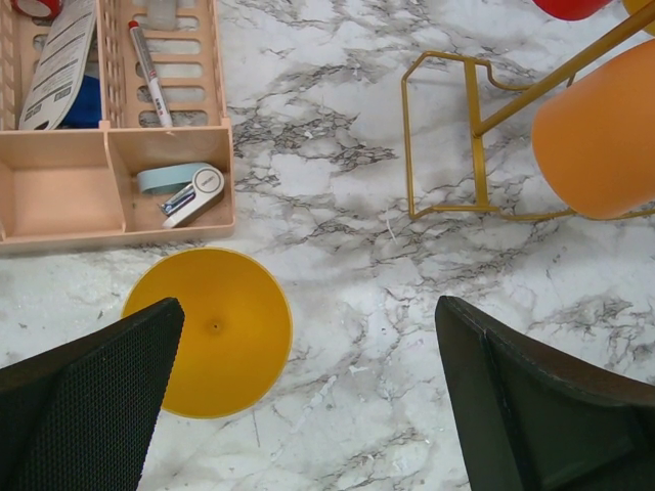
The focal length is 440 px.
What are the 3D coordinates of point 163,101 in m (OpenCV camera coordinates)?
(-0.142, -0.125, 0.385)

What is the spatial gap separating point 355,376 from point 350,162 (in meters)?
0.202

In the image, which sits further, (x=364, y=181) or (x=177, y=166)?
(x=364, y=181)

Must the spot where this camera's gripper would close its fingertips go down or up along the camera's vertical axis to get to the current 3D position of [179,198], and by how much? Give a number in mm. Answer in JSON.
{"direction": "up", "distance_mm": 58}

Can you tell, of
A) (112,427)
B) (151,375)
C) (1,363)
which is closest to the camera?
(112,427)

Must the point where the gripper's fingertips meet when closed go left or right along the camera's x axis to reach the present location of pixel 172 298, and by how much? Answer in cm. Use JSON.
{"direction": "left", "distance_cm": 4.3}

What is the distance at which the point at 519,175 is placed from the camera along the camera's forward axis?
47.5 centimetres

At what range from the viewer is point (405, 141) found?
44.8 centimetres

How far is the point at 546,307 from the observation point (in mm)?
455

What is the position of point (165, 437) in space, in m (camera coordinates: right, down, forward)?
(-0.130, 0.154, 0.352)

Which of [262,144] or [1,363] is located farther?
[262,144]

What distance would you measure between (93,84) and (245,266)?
231 mm

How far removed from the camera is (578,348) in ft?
1.492

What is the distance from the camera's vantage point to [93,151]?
32.3 cm

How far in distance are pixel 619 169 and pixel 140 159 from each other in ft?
1.054

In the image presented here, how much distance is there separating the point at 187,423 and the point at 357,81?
35.5cm

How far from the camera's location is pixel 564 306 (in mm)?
460

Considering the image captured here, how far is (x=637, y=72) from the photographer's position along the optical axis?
8.44 inches

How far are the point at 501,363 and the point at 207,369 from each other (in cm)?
21.2

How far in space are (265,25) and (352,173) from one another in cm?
17.0

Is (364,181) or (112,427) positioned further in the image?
(364,181)

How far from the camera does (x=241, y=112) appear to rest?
16.31 inches

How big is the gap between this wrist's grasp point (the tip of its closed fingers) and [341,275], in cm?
26.1

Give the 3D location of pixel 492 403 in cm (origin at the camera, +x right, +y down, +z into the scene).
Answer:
(3.8, 3.6, 10.0)

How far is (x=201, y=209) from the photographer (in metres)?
0.366

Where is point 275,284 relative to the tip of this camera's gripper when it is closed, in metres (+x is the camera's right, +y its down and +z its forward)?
(-0.020, 0.000, 0.080)

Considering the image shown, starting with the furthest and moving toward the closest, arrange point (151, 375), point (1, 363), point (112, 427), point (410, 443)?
point (410, 443) > point (1, 363) > point (151, 375) > point (112, 427)
